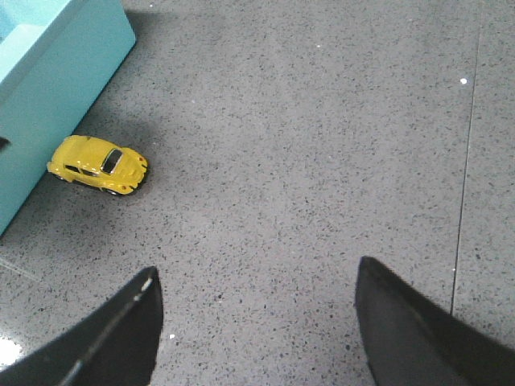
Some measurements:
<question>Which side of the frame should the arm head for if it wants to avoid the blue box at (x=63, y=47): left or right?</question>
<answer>Right.</answer>
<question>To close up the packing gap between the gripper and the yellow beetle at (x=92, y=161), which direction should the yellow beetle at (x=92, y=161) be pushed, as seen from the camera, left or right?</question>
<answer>Right.</answer>
